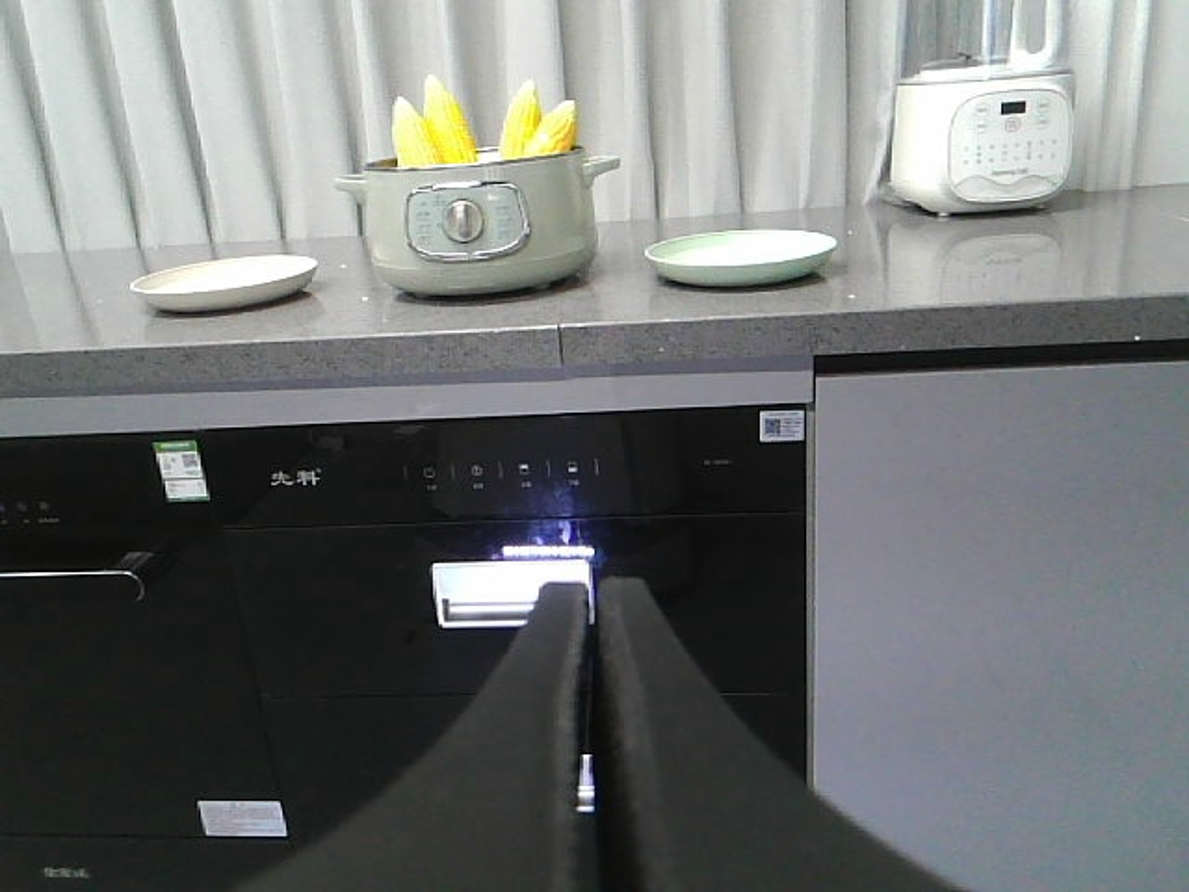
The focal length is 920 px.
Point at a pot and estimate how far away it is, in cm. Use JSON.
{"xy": [493, 223], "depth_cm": 88.8}
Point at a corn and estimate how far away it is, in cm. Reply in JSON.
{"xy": [448, 125], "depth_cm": 104.1}
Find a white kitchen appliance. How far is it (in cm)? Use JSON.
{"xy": [985, 91], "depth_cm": 111.7}
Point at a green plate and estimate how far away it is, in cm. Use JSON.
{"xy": [708, 249], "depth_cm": 103.4}
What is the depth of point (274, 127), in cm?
143.9
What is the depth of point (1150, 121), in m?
1.302
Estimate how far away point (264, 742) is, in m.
1.052
